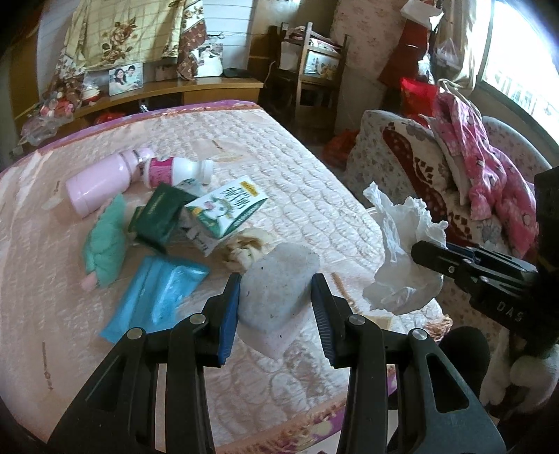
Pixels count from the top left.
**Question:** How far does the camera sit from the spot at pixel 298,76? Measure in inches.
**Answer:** 44.8 in

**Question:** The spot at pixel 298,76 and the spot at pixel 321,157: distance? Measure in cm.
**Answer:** 58.0 cm

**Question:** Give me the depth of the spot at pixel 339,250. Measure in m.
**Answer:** 0.284 m

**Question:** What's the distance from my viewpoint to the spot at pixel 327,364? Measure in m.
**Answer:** 0.177 m

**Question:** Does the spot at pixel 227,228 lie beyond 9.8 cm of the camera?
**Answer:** yes

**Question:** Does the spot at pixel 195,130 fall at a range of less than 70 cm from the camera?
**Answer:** yes

